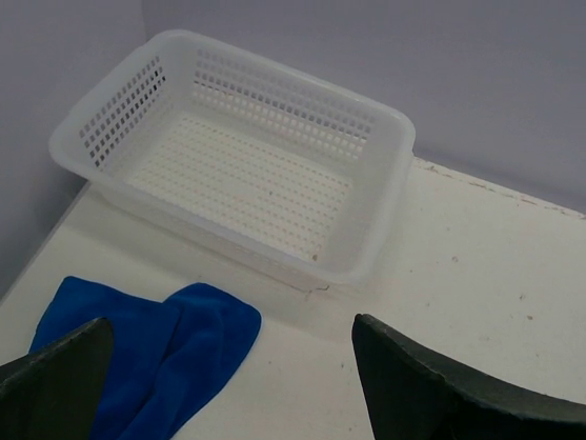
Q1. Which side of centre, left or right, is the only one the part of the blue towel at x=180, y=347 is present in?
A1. left

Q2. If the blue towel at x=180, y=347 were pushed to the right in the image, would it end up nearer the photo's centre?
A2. yes

